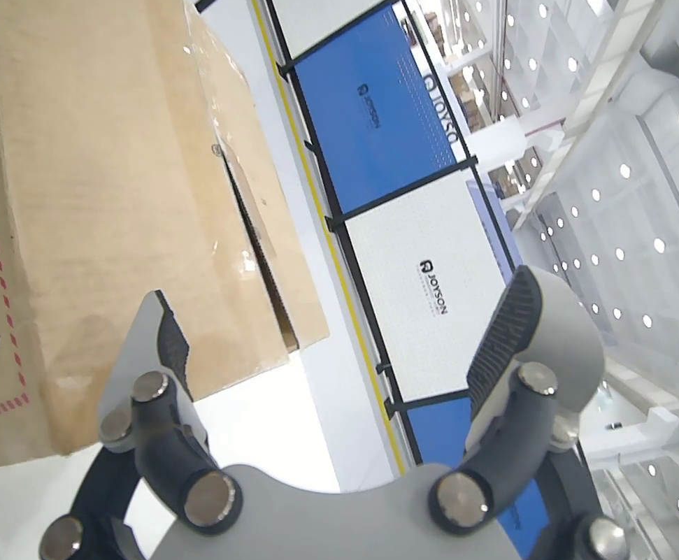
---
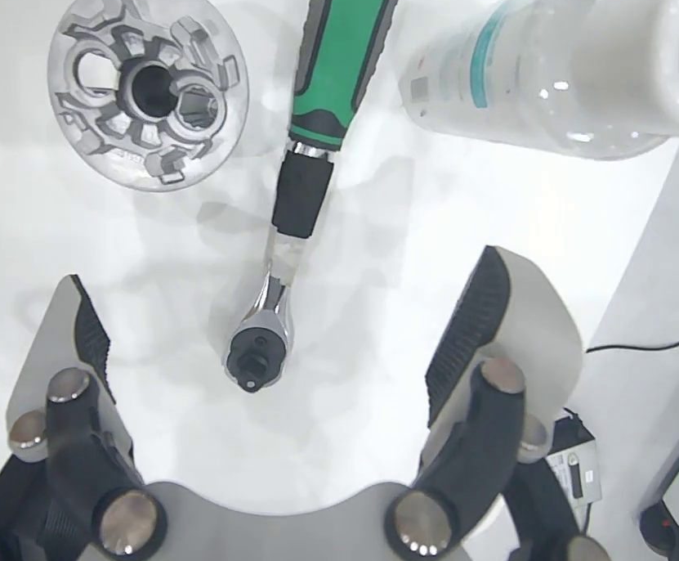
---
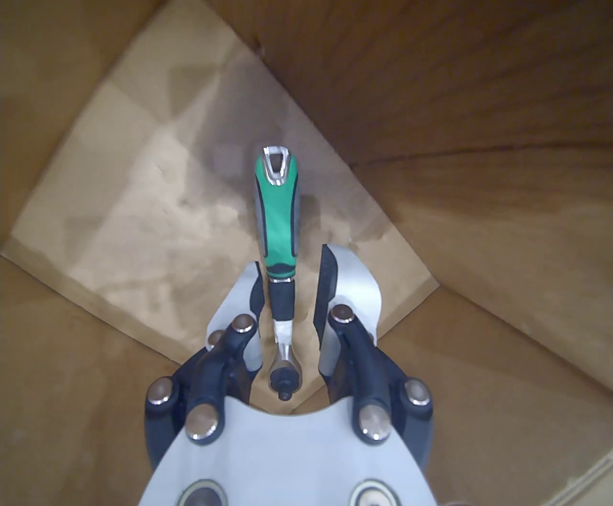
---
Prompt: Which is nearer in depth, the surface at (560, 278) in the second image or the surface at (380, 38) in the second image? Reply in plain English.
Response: The surface at (380, 38) in the second image is nearer.

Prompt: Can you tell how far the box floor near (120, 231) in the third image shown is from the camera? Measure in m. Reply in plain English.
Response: Estimated at 0.16 m.

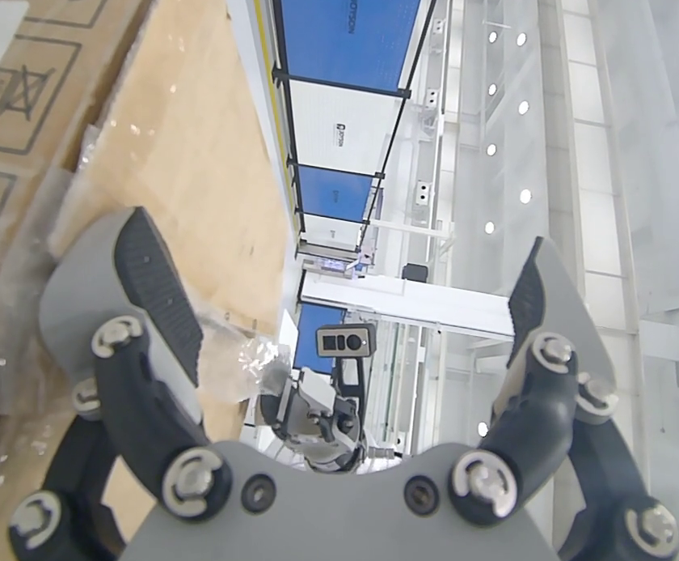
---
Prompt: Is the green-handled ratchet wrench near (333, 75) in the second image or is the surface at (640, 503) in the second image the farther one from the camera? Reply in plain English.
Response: My answer is the surface at (640, 503) in the second image.

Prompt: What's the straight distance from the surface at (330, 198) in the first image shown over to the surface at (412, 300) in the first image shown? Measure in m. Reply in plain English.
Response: My estimate is 1.03 m.

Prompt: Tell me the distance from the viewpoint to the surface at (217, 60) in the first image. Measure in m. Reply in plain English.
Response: 0.30 m.

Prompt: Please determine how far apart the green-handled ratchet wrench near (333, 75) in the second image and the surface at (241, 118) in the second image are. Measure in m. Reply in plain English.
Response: Just about 0.04 m.

